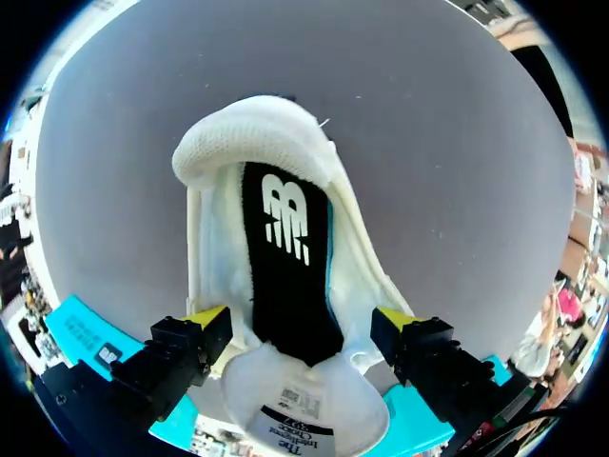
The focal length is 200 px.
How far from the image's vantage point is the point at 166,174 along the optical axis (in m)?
0.16

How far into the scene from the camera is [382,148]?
151 millimetres

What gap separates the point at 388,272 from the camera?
0.612 feet

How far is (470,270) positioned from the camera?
0.19 meters

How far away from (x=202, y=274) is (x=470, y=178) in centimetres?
25.3

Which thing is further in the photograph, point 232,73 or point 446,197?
point 446,197

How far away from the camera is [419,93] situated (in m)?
0.13

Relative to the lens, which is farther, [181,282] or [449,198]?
[181,282]

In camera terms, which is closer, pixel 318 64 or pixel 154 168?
pixel 318 64

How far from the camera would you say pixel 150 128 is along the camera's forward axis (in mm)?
143

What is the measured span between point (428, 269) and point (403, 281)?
32 mm

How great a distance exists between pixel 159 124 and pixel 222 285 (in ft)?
0.58

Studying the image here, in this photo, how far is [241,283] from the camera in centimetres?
11.6

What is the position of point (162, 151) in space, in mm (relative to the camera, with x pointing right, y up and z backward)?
(-139, 80, -152)

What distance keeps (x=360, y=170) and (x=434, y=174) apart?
0.252 feet

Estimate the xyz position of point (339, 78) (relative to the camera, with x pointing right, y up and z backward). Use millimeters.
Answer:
(31, 132, -133)

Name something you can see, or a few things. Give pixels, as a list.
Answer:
- black insole [285, 258]
- shoe [252, 143]
- white tongue [305, 410]

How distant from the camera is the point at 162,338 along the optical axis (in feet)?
0.18
